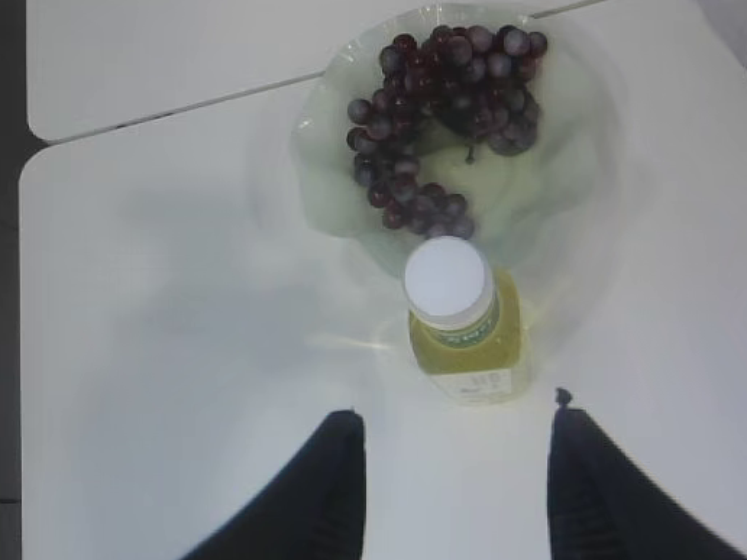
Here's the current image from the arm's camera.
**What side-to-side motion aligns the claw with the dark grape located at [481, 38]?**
2.1 cm to the right

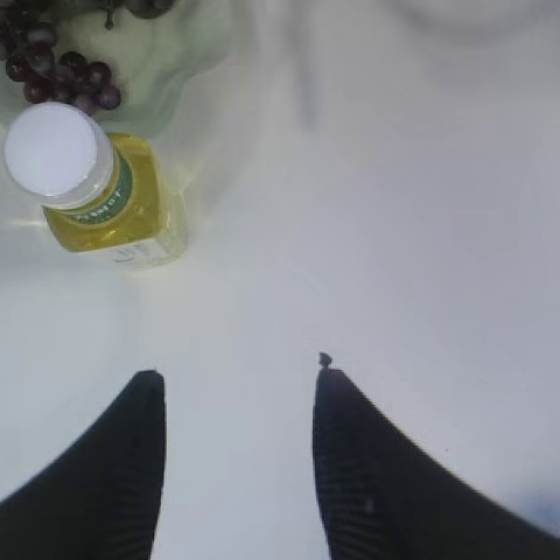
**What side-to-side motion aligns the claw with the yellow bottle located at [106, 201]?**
5.8 cm to the left

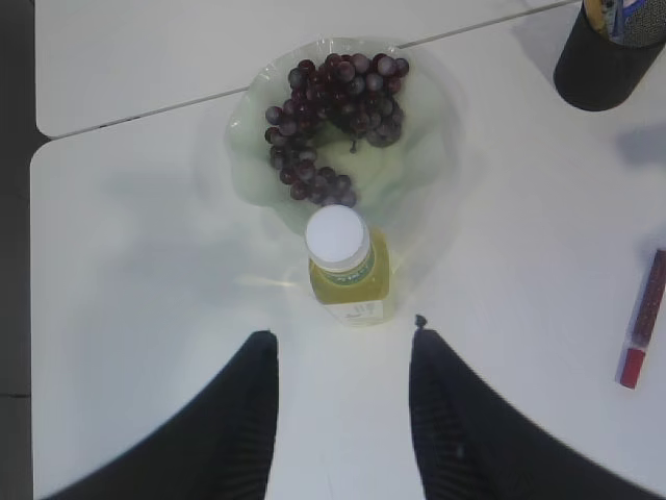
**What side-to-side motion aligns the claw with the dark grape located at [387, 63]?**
4.7 cm to the right

